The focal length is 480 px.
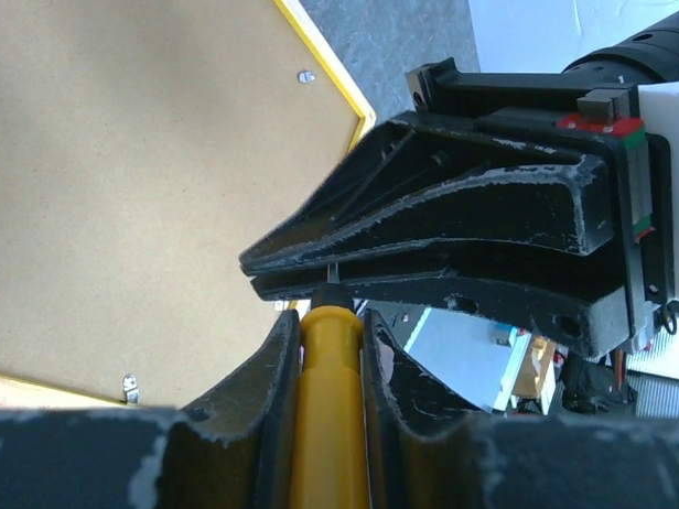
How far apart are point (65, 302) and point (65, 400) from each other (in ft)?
0.185

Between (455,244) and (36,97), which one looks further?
(36,97)

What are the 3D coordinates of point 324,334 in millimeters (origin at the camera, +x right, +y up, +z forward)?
(-4, -19, 114)

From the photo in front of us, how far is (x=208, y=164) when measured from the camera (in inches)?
13.13

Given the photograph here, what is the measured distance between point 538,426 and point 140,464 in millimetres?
28

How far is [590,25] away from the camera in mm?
662

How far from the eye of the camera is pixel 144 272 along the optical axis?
30.1cm

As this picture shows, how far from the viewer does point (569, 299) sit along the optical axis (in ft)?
0.409

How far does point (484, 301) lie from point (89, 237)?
0.226 m

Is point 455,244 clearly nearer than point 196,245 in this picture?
Yes

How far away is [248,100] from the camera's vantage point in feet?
1.174

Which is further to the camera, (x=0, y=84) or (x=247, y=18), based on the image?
(x=247, y=18)

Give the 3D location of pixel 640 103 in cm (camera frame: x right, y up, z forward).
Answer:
(7.3, 3.7, 11.5)

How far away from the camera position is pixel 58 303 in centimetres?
26.1

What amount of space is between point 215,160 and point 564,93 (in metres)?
0.260

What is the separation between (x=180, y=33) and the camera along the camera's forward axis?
1.004ft

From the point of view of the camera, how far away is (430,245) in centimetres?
15.0
